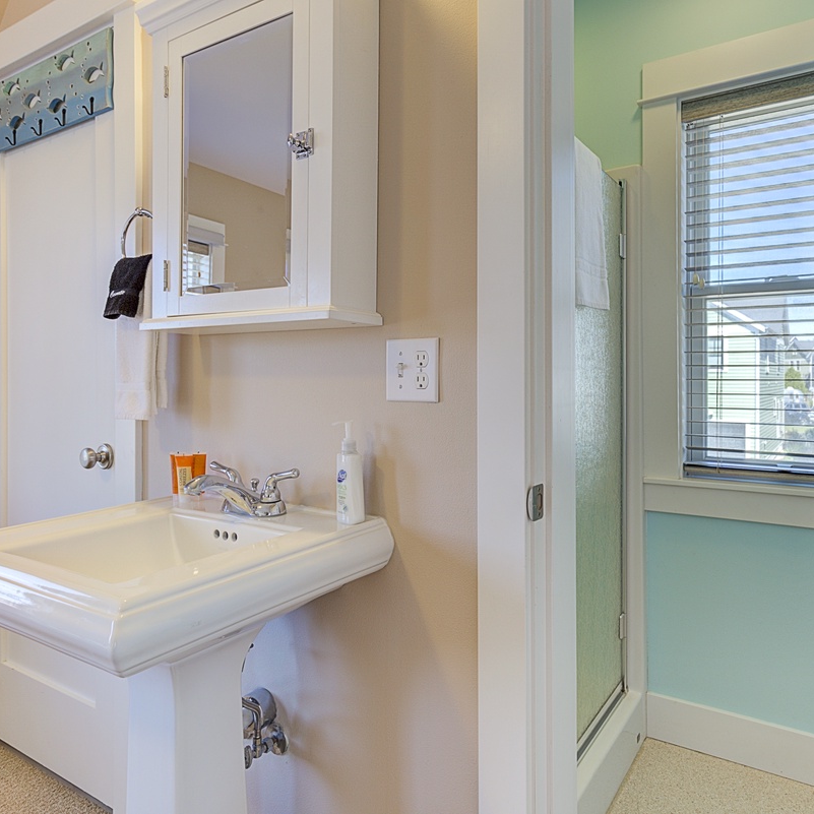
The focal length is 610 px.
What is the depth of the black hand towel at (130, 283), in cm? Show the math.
Opposite edges: (133, 257), (117, 318)
Physical size ≈ 14.4 cm
Apparent size = √((133 − 117)² + (318 − 257)²) = 63 px
Distance = focal length × physical size ÷ apparent size = 610 × 14.4 ÷ 63 = 139.4 cm
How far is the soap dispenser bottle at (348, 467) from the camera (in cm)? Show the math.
Opposite edges: (350, 422), (350, 524)
Physical size ≈ 19.2 cm
Apparent size = 524 − 422 = 102 px
Distance = focal length × physical size ÷ apparent size = 610 × 19.2 ÷ 102 = 114.8 cm
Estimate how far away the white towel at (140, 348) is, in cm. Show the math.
Opposite edges: (146, 278), (147, 420)
Physical size ≈ 33.5 cm
Apparent size = √((147 − 146)² + (420 − 278)²) = 142 px
Distance = focal length × physical size ÷ apparent size = 610 × 33.5 ÷ 142 = 143.9 cm
